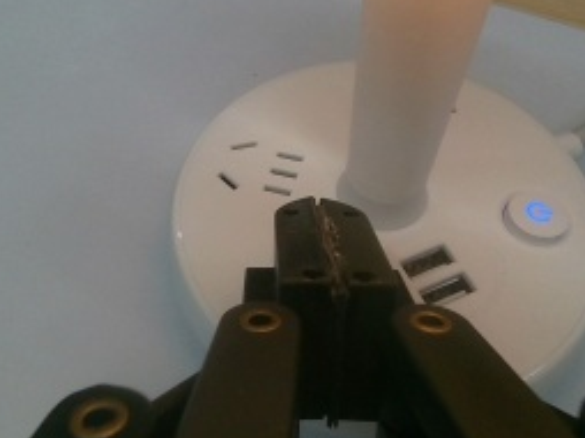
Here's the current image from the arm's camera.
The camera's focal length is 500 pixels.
The real-world width of the blue-lit power button at [537, 217] is close to 16 mm.
